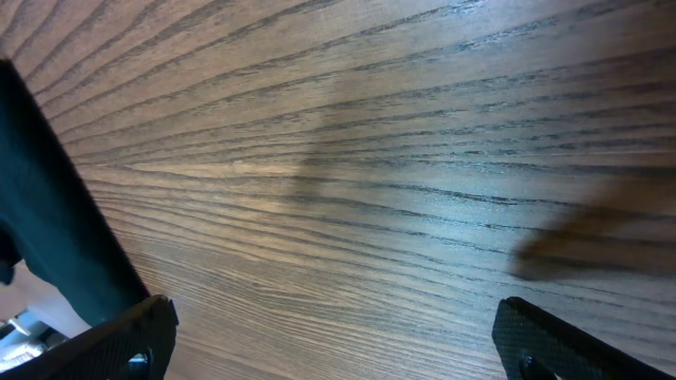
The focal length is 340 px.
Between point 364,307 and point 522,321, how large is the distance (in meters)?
0.076

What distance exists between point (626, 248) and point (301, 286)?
12.3 centimetres

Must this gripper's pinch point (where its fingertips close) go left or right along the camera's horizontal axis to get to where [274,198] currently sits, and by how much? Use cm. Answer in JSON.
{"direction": "left", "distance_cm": 2.4}

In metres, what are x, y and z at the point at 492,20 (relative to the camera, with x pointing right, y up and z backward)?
(0.033, 0.035, -0.070)

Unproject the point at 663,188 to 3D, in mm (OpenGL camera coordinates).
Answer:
(69, 0, -71)

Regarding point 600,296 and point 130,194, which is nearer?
point 600,296

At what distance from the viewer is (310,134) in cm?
11.0

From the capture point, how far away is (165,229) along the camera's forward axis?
0.203 meters

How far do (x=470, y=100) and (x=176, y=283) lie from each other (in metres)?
0.234

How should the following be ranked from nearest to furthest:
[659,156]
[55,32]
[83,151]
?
[659,156] → [55,32] → [83,151]

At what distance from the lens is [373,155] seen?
0.102 m

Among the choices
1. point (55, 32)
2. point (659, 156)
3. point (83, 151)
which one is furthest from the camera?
point (83, 151)

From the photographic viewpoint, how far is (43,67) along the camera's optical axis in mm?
168

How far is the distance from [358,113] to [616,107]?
2.28 inches

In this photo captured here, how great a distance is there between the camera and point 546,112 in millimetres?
74

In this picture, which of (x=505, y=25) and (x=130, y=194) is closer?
(x=505, y=25)

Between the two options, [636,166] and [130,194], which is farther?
[130,194]

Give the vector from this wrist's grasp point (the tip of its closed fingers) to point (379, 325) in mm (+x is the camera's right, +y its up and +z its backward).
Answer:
(20, -25, -54)

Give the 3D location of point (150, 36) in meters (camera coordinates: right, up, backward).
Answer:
(-0.065, 0.054, -0.120)

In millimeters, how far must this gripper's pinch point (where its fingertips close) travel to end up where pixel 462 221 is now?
45

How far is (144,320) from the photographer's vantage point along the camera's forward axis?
79mm

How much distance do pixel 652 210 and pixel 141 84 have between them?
0.168m

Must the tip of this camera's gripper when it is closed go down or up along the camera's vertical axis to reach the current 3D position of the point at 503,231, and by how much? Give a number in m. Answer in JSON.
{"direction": "up", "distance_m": 0.023}

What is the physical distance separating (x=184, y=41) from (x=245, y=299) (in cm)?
14.4

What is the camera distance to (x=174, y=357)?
37.4 centimetres

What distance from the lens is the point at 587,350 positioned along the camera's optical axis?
0.062m

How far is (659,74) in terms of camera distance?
62mm
